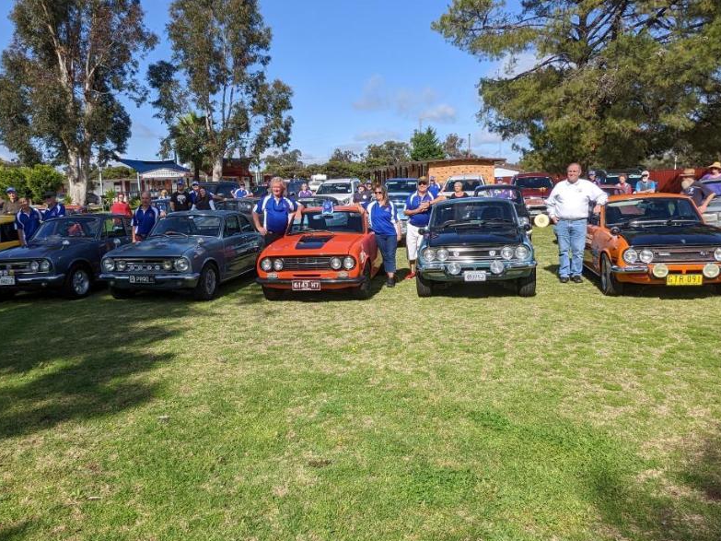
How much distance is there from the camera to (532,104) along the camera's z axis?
26.5 metres

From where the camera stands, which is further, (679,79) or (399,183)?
(679,79)

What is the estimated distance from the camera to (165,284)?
800 cm

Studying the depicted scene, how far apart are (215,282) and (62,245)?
266cm

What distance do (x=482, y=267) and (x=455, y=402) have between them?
3.61 metres

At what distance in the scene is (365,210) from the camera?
9.48m

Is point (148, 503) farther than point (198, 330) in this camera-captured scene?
No

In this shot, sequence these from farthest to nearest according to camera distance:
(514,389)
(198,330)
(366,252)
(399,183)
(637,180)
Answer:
(637,180) > (399,183) > (366,252) > (198,330) > (514,389)

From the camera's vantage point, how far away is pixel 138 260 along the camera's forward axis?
814cm

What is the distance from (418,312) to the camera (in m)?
7.33

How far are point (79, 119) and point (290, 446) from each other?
97.0 feet

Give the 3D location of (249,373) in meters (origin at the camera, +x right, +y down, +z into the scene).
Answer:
(-1.05, 0.96, 5.07)

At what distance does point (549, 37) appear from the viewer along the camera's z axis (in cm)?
2670

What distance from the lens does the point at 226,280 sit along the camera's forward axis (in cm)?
904

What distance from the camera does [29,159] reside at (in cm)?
3126

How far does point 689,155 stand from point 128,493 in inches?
1431

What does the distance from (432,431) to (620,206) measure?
6.48m

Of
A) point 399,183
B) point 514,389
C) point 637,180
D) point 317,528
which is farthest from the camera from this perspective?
point 637,180

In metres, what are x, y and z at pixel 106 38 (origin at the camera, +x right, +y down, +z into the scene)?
(-13.66, -12.44, 28.31)

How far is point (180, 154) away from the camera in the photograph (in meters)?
41.8

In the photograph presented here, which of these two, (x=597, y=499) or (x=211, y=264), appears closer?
(x=597, y=499)

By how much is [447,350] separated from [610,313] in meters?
2.58

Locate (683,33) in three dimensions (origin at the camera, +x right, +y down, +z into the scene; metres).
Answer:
(15.18, -11.19, 26.66)
